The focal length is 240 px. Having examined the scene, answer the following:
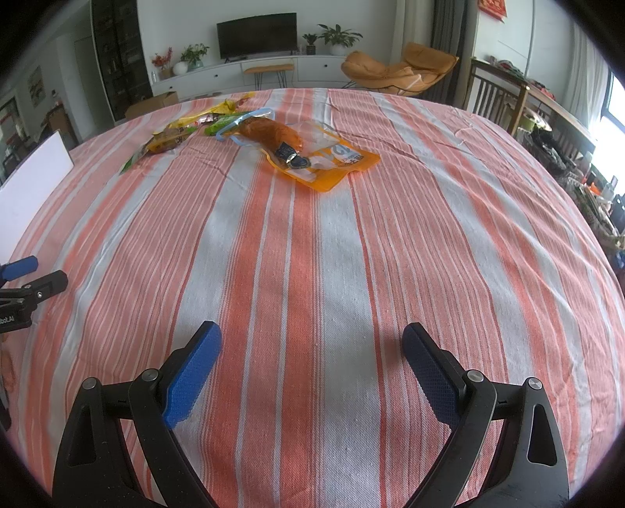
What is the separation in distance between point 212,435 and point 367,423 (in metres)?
0.070

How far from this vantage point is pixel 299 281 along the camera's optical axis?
0.131 meters

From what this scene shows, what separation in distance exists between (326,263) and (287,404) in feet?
0.258

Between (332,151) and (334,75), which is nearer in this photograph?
(332,151)

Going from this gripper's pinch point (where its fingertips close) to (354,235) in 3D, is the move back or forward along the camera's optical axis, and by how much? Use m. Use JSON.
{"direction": "forward", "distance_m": 0.022}

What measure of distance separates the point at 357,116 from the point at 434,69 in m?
1.777

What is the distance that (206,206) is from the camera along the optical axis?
17.2 cm

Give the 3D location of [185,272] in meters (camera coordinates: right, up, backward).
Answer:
(-0.077, -0.008, -0.136)

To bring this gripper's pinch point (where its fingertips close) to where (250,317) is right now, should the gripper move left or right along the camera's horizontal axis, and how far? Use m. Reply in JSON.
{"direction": "left", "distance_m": 0.031}

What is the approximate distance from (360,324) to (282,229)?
0.077 meters

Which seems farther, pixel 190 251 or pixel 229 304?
pixel 190 251

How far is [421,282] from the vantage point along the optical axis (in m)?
0.129

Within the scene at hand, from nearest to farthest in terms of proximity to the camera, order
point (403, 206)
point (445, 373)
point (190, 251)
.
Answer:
point (445, 373) < point (190, 251) < point (403, 206)

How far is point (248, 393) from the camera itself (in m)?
0.095

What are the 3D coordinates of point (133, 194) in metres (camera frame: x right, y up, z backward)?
(-0.183, 0.068, -0.195)

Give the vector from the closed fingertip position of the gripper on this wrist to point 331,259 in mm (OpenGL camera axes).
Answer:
(11, 37, -11)

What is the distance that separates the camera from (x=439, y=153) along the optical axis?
228 mm

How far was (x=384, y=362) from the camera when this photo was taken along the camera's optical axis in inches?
4.05

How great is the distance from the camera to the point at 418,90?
4.163 feet

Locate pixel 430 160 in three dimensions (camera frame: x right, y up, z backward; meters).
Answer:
(0.125, 0.103, -0.214)

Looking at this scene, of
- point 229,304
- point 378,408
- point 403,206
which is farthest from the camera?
point 403,206

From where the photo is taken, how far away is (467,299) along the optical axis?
0.395ft

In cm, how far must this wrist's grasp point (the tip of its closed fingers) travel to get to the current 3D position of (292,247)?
4.8

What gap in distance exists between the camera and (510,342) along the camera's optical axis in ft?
0.332

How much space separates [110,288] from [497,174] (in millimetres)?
399

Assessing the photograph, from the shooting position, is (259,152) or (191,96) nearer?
(259,152)
